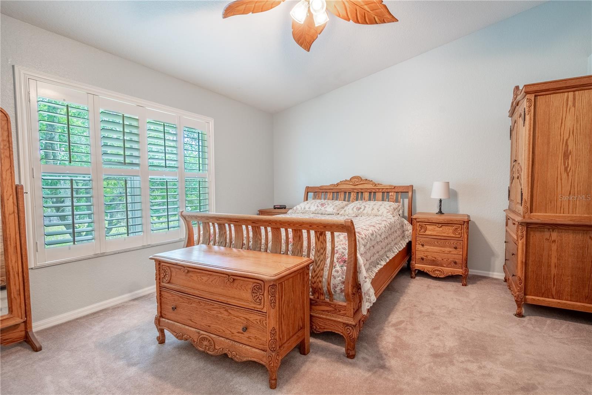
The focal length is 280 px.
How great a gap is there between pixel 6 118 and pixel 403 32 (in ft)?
12.7

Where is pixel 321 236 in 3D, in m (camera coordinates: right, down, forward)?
(0.18, 0.27, 1.99)

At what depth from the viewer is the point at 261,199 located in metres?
5.00

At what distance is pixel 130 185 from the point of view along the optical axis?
9.84 ft

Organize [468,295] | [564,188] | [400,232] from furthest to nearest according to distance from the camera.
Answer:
[400,232] → [468,295] → [564,188]

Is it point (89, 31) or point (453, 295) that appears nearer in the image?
point (89, 31)

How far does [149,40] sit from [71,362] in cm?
276

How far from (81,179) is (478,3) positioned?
4.45 meters

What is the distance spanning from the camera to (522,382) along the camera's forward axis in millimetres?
1700

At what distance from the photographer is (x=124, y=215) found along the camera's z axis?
2.95 metres

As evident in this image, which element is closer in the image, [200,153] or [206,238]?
[206,238]

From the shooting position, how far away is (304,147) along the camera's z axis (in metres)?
5.05

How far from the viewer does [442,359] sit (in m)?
1.93

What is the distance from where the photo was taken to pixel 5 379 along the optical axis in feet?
5.76

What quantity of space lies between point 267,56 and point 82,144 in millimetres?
2162

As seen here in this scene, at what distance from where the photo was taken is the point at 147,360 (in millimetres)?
1954

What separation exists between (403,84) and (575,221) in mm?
2694

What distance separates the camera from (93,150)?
2.70m

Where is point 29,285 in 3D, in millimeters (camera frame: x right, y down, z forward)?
(-2073, 683, 2201)

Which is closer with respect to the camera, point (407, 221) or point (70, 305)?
point (70, 305)

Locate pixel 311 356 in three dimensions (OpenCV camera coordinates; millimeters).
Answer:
(107, 1109, 1979)

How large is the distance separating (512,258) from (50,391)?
391 centimetres

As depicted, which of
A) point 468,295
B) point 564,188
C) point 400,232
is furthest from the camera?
point 400,232
